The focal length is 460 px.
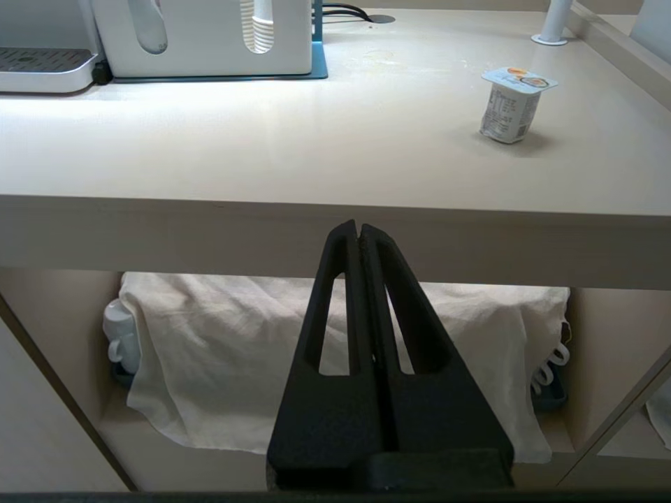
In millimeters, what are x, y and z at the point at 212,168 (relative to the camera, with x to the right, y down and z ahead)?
(-123, -83, 454)

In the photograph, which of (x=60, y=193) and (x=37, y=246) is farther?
(x=37, y=246)

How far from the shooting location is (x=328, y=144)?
0.496m

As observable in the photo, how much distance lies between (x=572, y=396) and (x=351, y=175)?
0.594 meters

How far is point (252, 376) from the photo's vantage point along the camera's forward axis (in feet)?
2.502

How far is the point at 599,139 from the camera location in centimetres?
51.9

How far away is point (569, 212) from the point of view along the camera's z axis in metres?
0.413

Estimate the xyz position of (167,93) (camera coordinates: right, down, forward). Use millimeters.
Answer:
(-221, -208, 592)

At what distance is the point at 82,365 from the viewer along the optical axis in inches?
27.51

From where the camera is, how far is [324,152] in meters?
0.483

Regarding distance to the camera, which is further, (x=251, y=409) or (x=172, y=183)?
(x=251, y=409)

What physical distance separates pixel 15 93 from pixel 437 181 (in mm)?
557

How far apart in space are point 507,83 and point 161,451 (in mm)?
799

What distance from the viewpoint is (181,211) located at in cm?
42.0

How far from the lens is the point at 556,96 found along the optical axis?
0.605m

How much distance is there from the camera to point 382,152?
1.593 feet

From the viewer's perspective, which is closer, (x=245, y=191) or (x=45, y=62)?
(x=245, y=191)

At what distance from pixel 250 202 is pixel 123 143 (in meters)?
0.188

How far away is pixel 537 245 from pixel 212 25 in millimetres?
478

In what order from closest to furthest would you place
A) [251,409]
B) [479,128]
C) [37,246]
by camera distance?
1. [37,246]
2. [479,128]
3. [251,409]

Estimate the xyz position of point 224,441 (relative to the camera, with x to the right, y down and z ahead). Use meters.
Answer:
(-0.188, 0.321, 0.753)

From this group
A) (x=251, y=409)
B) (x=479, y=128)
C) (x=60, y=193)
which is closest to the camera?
(x=60, y=193)

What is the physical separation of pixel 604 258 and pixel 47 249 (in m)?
0.565
